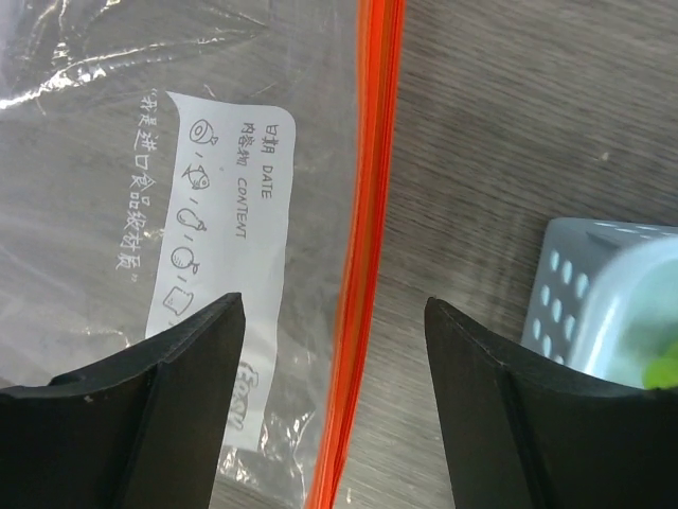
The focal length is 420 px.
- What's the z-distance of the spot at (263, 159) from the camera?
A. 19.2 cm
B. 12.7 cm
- A
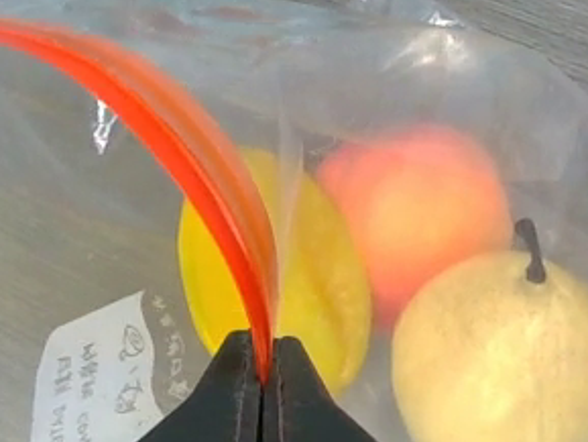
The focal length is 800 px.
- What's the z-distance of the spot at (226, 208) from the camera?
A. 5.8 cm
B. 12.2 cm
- B
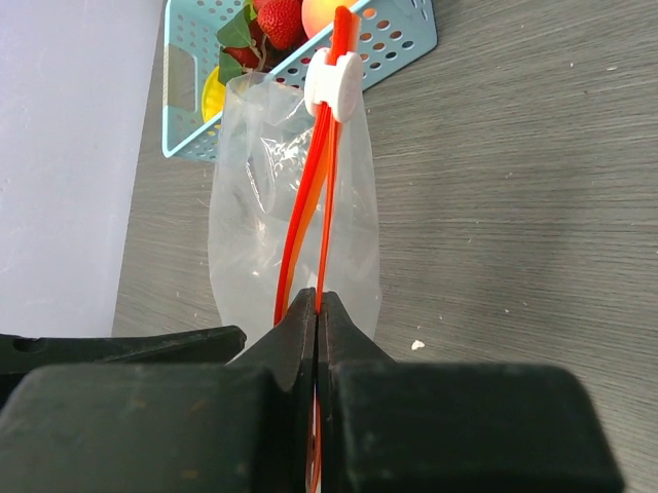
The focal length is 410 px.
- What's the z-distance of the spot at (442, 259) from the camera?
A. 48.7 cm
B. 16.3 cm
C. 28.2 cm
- C
